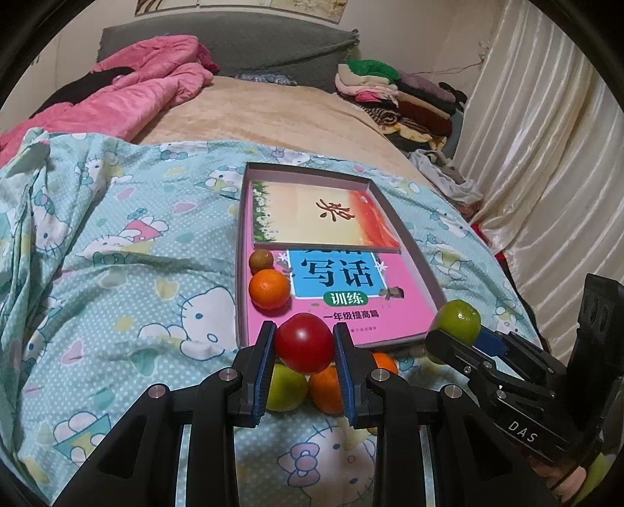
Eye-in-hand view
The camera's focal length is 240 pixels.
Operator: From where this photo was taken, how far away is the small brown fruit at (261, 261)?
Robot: It's about 232 millimeters away.
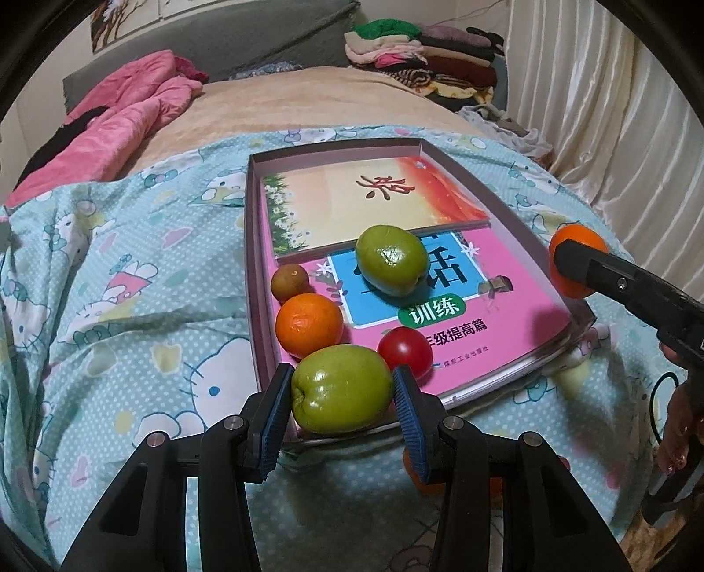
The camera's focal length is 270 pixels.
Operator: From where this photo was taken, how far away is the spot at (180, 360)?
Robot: It's about 155 millimeters away.
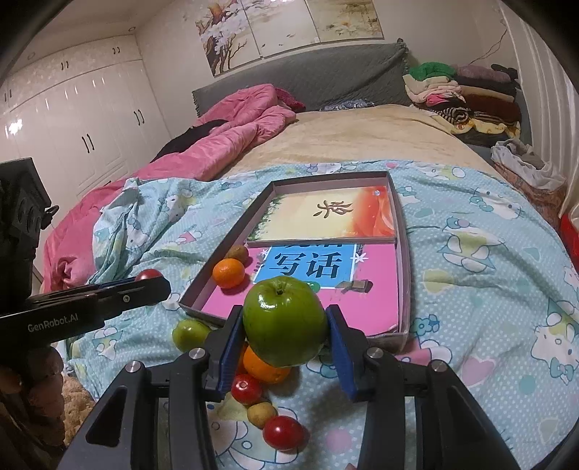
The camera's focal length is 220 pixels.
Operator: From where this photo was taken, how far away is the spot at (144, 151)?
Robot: It's about 2020 millimeters away.
